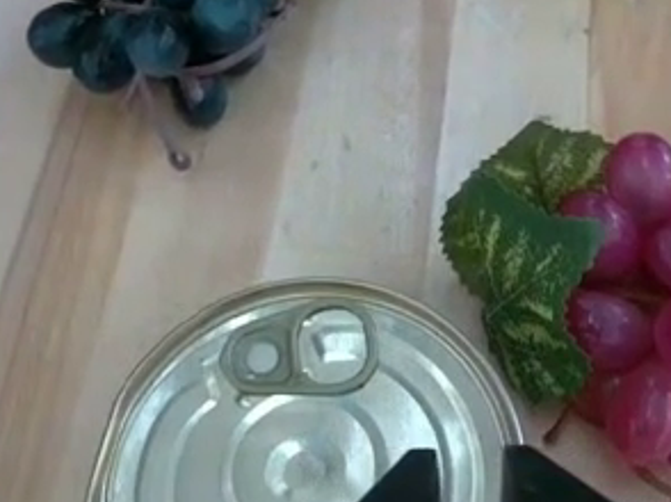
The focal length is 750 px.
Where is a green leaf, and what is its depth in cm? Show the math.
Position in the image: (546, 163)
Opposite edges: (500, 148), (600, 181)
Size in the image = √((600 − 500)² + (181 − 148)²) = 105 px
Actual size ≈ 2.4 cm
Distance = focal length × actual size ÷ size in the image = 750 × 2.4 ÷ 105 = 17.1 cm
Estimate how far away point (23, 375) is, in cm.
20.5
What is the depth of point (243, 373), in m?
0.157
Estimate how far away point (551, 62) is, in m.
0.234
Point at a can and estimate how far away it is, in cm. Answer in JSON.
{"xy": [313, 379], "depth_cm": 15.6}
